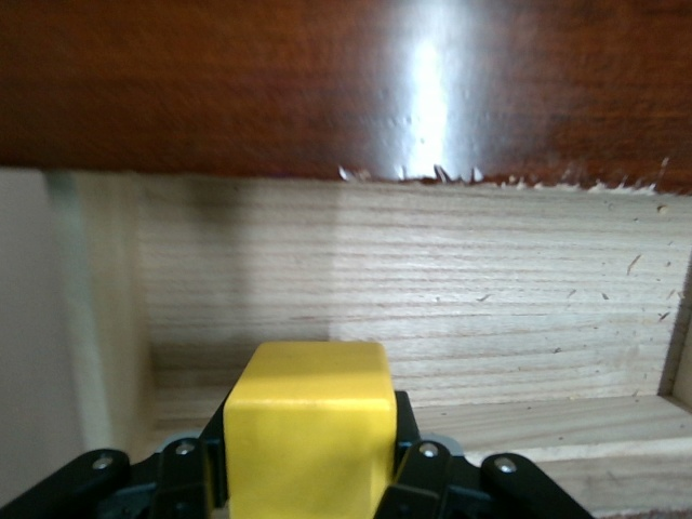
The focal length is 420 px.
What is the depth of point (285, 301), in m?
0.21
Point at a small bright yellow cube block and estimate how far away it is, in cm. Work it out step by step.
Position in the image: (310, 408)
Edge pixels: (225, 430), (395, 430)
Size in the image = 395 − 225 = 170 px
Real size ≈ 4.8 cm
Distance = focal length × real size / size in the image = 420 × 4.8 / 170 = 11.9 cm
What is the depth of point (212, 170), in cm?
10.8
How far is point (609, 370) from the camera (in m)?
0.25
